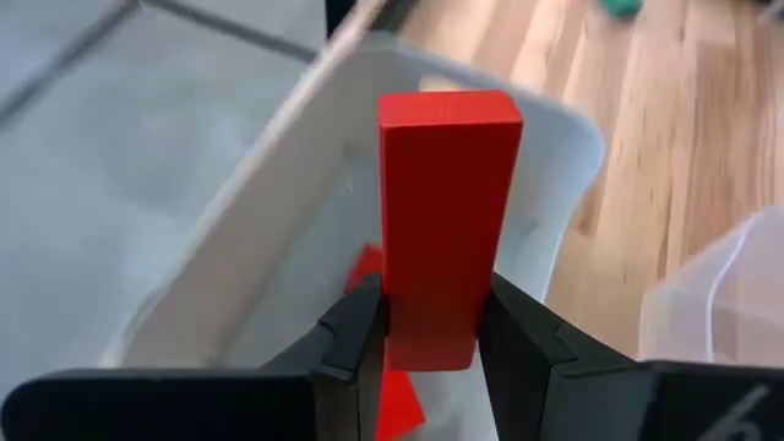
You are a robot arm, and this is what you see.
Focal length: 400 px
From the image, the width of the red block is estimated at 2.4 centimetres.
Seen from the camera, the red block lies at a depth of 8.1 centimetres.
